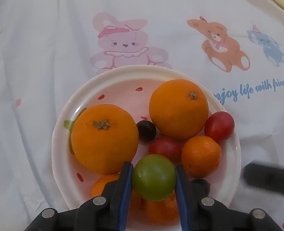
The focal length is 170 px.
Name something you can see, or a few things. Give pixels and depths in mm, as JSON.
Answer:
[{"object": "red plum", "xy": [219, 125], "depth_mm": 166}, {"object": "white plate", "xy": [62, 141], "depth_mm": 151}, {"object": "green plum", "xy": [153, 177], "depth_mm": 101}, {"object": "brown bear", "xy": [222, 43], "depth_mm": 270}, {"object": "large orange", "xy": [104, 138], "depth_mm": 130}, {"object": "small tangerine", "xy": [200, 155], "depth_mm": 150}]

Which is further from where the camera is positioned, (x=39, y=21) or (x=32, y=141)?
(x=39, y=21)

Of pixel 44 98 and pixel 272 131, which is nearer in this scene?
pixel 44 98

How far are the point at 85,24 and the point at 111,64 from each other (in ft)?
0.323

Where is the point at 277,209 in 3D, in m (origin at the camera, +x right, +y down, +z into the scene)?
(0.182, 0.124, 0.151)

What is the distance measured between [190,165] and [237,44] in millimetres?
262

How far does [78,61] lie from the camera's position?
211 mm

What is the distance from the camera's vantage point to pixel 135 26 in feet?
0.845

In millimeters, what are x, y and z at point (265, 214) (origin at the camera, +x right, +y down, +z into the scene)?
(58, 46, 55)

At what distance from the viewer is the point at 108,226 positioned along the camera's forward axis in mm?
64

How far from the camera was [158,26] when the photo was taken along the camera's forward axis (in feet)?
0.867

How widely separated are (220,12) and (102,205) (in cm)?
43.3

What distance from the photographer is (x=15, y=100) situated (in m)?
0.168

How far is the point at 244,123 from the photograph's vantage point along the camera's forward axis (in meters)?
0.205

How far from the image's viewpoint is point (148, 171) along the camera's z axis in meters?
0.103

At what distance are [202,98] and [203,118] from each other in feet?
0.066

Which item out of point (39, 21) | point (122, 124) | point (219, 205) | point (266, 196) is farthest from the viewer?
point (39, 21)

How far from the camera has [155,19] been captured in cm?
27.1
